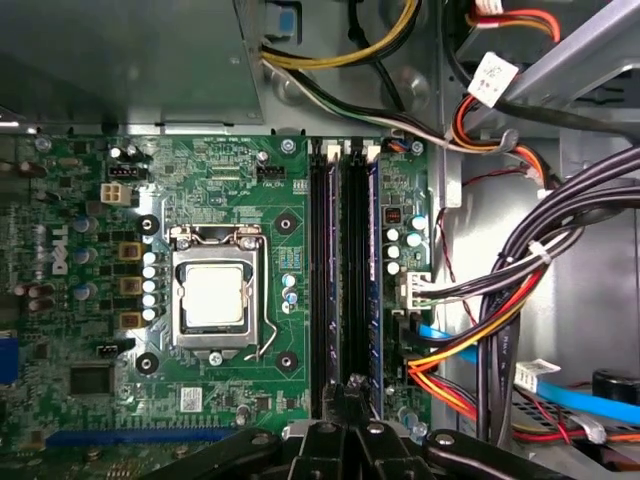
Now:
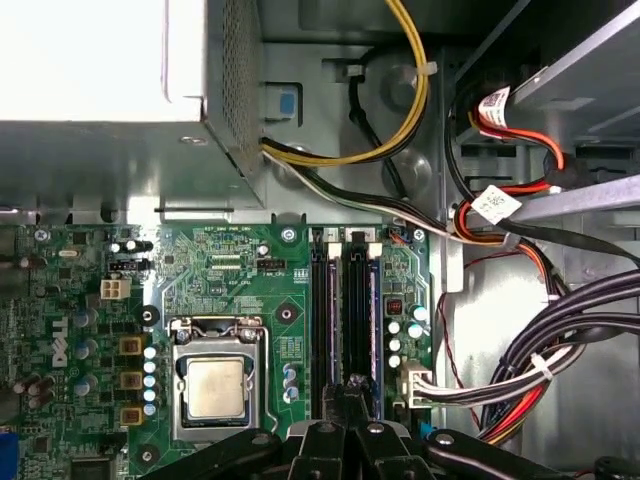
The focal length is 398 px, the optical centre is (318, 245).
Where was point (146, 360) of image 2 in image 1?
[145, 266]
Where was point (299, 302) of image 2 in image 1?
[298, 213]
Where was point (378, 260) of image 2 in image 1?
[377, 162]
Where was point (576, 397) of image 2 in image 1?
[575, 319]
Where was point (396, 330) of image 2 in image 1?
[395, 237]
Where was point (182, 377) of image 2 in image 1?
[181, 283]
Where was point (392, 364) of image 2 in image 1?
[391, 271]
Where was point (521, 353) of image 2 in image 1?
[519, 244]
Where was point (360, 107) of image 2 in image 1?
[358, 25]
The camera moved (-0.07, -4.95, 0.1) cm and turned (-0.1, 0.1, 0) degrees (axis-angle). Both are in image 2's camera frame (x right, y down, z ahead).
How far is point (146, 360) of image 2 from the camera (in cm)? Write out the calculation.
Same point in image 1: (145, 266)
Lens distortion: small
Corrected for the turn = (145, 266) rotated by (0.1, -0.1, 0) degrees = (144, 265)
Disparity in y = 265 - 360 = -95 px
Pixels from centre = 265 - 245 = 20 px
Depth = (focal length · move down - pixels from centre · move ahead) / disparity = (398 · (-4.95) - 20 · 0.1) / (-95) = (-1970.1 - 2) / (-95) = -1972.1 / (-95) = 20.8 cm
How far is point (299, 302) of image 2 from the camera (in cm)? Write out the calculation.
Same point in image 1: (298, 213)
Lens distortion: small
Corrected for the turn = (298, 213) rotated by (0.1, -0.1, 0) degrees = (297, 212)
Disparity in y = 212 - 302 = -90 px
Pixels from centre = 212 - 245 = -33 px
Depth = (focal length · move down - pixels from centre · move ahead) / disparity = (398 · (-4.95) - (-33) · 0.1) / (-90) = (-1970.1 - (-3.3)) / (-90) = -1966.8 / (-90) = 21.9 cm
